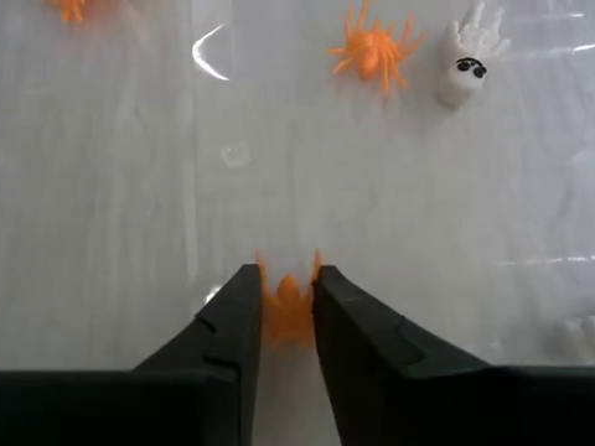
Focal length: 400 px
[request] I'd like the distance from the camera to the orange spider at x=288, y=301. Answer in centimetres. Return JSON.
[reply] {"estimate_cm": 11.1}
[request] How far into the scene is the spot at pixel x=436, y=203, counting from the camera, in centimetres? Return JSON.
[reply] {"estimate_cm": 12.5}
[request] Estimate depth: the white ghost at x=467, y=56. Answer in centimetres. Return JSON.
[reply] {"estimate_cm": 12.9}
